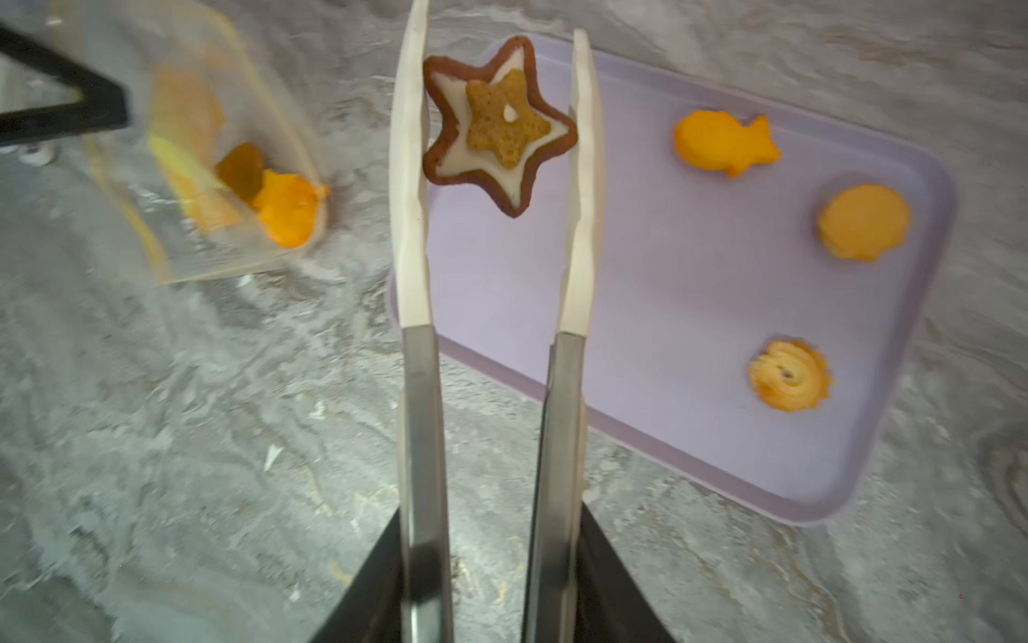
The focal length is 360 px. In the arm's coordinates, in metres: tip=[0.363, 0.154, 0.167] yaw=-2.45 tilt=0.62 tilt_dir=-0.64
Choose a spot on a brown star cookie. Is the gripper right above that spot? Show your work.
Brown star cookie: at (497, 125)
Going straight down, the gripper lands at: (539, 429)
Error right in the image ≈ -0.005 m
Error up in the image ≈ 0.110 m
Image right, in the arm's axes = (cos(yaw), sin(yaw)) = (cos(-2.45), sin(-2.45)) = (-0.770, -0.638)
Image up, in the arm's axes = (-sin(yaw), cos(yaw)) = (0.638, -0.770)
Move = error right × image right + error up × image up = -0.005 × (-0.770, -0.638) + 0.110 × (0.638, -0.770) = (0.074, -0.082) m
Target = tip + move = (0.363, 0.154) + (0.074, -0.082) = (0.437, 0.072) m
Distance to move = √(0.074² + (-0.082)²) = 0.110 m
Lined up (within 0.02 m)? 0.110 ≥ 0.02, so no
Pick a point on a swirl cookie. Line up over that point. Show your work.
Swirl cookie: at (790, 375)
Going straight down, the gripper lands at: (539, 429)
Error right in the image ≈ 0.153 m
Error up in the image ≈ 0.036 m
Image right, in the arm's axes = (cos(yaw), sin(yaw)) = (cos(-2.45), sin(-2.45)) = (-0.770, -0.638)
Image up, in the arm's axes = (-sin(yaw), cos(yaw)) = (0.638, -0.770)
Move = error right × image right + error up × image up = 0.153 × (-0.770, -0.638) + 0.036 × (0.638, -0.770) = (-0.095, -0.125) m
Target = tip + move = (0.363, 0.154) + (-0.095, -0.125) = (0.268, 0.029) m
Distance to move = √((-0.095)² + (-0.125)²) = 0.157 m
Lined up before moving (within 0.02 m)? 0.157 ≥ 0.02, so no
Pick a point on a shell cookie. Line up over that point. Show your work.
Shell cookie: at (862, 222)
Going straight down, the gripper lands at: (539, 429)
Error right in the image ≈ 0.189 m
Error up in the image ≈ 0.119 m
Image right, in the arm's axes = (cos(yaw), sin(yaw)) = (cos(-2.45), sin(-2.45)) = (-0.770, -0.638)
Image up, in the arm's axes = (-sin(yaw), cos(yaw)) = (0.638, -0.770)
Move = error right × image right + error up × image up = 0.189 × (-0.770, -0.638) + 0.119 × (0.638, -0.770) = (-0.070, -0.212) m
Target = tip + move = (0.363, 0.154) + (-0.070, -0.212) = (0.293, -0.058) m
Distance to move = √((-0.070)² + (-0.212)²) = 0.223 m
Lined up before moving (within 0.02 m)? 0.223 ≥ 0.02, so no
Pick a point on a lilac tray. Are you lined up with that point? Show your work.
Lilac tray: at (667, 311)
Going straight down, the gripper lands at: (539, 429)
Error right in the image ≈ 0.085 m
Error up in the image ≈ 0.075 m
Image right, in the arm's axes = (cos(yaw), sin(yaw)) = (cos(-2.45), sin(-2.45)) = (-0.770, -0.638)
Image up, in the arm's axes = (-sin(yaw), cos(yaw)) = (0.638, -0.770)
Move = error right × image right + error up × image up = 0.085 × (-0.770, -0.638) + 0.075 × (0.638, -0.770) = (-0.018, -0.112) m
Target = tip + move = (0.363, 0.154) + (-0.018, -0.112) = (0.345, 0.042) m
Distance to move = √((-0.018)² + (-0.112)²) = 0.113 m
Lined up (within 0.02 m)? 0.113 ≥ 0.02, so no
